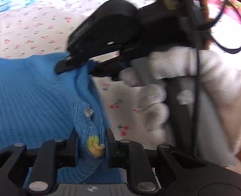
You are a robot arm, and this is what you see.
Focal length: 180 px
The difference in camera distance, the small blue knitted cardigan at x=11, y=100 minus pixel x=220, y=89, is 75 mm.
Of pixel x=179, y=40 and pixel x=34, y=134, the one with the larger depth is pixel x=34, y=134.
From where the picture was taken, pixel x=14, y=113 is about 182 mm away.
